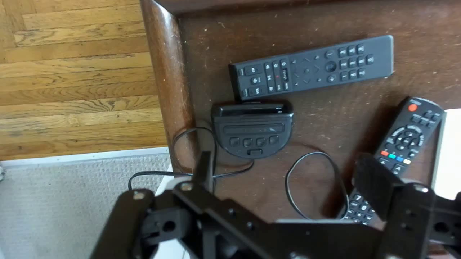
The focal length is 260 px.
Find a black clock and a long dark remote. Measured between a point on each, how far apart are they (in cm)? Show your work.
Black clock: pixel (253, 133), depth ≈ 30.7 cm
Long dark remote: pixel (313, 66), depth ≈ 29.8 cm
Offset across the image ≈ 10.1 cm
Depth offset = 30.7 - 29.8 = 0.9 cm
Total distance = √(offset across the image² + depth offset²) = √(10.1² + 0.9²) = 10.1 cm
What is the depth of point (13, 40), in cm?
95.5
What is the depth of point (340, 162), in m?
0.365
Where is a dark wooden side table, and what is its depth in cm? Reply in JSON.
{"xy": [324, 118], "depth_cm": 34.3}
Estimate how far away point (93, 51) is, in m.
0.962
